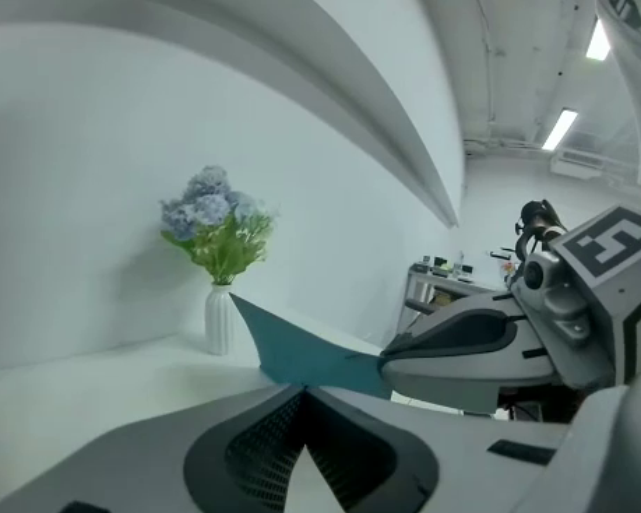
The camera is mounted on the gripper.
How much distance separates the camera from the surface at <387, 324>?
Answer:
About 145.3 cm.
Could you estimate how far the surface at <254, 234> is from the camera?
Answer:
Roughly 32.9 cm.
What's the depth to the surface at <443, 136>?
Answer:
That's 140.2 cm.
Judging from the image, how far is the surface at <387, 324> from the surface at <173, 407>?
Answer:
About 146.5 cm.
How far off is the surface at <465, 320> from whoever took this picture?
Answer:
The camera is 13.5 cm from the surface at <465, 320>.
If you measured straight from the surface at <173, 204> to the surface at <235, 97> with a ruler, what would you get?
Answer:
About 30.4 cm, straight-line.
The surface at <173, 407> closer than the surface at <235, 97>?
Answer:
Yes
